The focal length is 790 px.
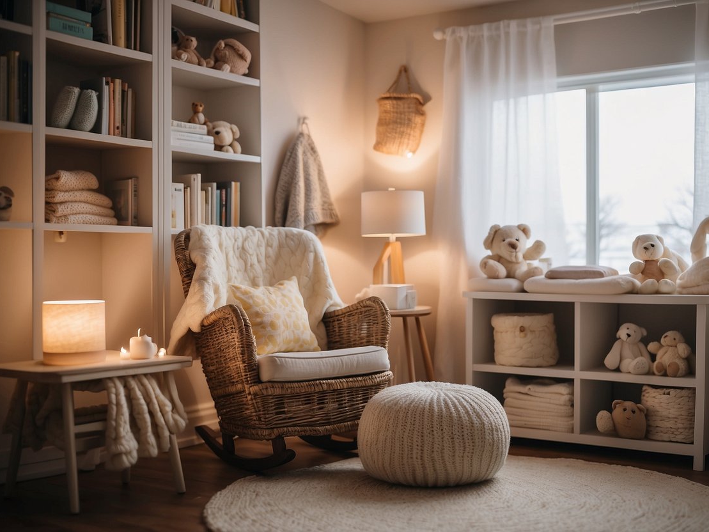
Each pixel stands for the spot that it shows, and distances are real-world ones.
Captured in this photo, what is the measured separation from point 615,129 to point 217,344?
230cm

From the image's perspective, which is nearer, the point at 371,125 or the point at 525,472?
the point at 525,472

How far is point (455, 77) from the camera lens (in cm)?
424

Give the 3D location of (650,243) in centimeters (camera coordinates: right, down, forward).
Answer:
(128, -10, 341)

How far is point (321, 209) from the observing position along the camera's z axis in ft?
13.7

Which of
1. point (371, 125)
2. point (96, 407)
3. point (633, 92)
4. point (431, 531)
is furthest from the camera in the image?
point (371, 125)

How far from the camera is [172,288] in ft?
11.4

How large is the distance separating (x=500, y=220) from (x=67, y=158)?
82.7 inches

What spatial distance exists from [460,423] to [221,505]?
812 mm

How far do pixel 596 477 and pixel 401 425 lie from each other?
80 centimetres

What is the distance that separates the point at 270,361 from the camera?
279 cm

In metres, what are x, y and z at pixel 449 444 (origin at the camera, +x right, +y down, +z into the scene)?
(0.31, 0.58, 2.59)

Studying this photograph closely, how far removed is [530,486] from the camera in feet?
8.97

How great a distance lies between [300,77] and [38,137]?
1.65 metres

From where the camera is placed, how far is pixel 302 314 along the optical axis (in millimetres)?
3267

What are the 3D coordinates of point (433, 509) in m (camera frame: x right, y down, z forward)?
(0.24, 0.75, 2.44)

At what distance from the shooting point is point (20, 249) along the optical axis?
2.86 m

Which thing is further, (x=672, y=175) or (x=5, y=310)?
(x=672, y=175)

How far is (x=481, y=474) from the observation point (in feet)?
8.75

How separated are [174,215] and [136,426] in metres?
1.08

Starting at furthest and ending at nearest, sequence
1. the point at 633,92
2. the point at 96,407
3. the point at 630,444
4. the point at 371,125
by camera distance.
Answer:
the point at 371,125
the point at 633,92
the point at 630,444
the point at 96,407

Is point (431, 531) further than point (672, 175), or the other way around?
point (672, 175)

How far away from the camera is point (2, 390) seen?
2.90 meters
